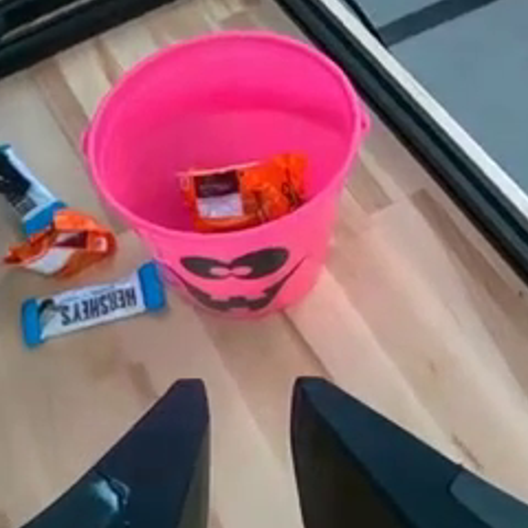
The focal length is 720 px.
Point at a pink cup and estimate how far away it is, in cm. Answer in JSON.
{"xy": [234, 97], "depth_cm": 44.7}
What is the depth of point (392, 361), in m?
0.423
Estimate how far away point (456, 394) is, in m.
0.407
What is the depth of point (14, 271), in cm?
49.7
